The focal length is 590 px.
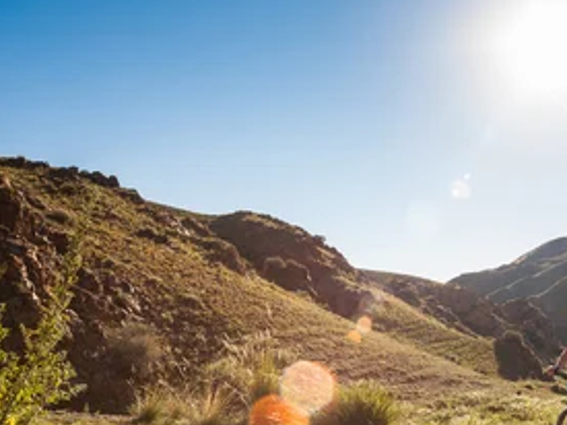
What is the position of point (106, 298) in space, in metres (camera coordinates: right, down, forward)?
(-7.19, 3.72, 26.20)

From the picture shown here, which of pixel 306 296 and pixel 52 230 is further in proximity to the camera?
pixel 306 296

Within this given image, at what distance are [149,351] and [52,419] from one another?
8.08 meters

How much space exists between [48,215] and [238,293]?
1155 centimetres

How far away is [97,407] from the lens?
19.1m

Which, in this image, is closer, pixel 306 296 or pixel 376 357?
pixel 376 357

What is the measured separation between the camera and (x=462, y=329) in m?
70.4

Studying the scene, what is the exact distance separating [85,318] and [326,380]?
44.4 feet

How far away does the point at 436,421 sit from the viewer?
1778 cm

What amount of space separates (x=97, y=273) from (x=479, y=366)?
1217 inches

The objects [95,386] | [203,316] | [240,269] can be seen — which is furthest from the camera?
[240,269]

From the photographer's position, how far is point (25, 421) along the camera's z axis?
6.95 m

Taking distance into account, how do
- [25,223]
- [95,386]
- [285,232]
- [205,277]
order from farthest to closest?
[285,232]
[205,277]
[25,223]
[95,386]

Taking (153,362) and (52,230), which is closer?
(153,362)

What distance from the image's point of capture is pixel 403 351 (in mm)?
38945

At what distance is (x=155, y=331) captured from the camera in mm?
26829

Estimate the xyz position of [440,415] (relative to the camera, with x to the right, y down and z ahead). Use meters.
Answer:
(5.37, 6.98, 19.18)

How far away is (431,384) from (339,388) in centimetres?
2017

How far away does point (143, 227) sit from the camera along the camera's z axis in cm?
4421

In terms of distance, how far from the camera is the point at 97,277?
2713 centimetres

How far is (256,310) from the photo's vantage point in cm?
3700

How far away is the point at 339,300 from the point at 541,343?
33291 mm

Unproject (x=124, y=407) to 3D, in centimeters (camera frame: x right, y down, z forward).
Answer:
(-490, 623, 1928)
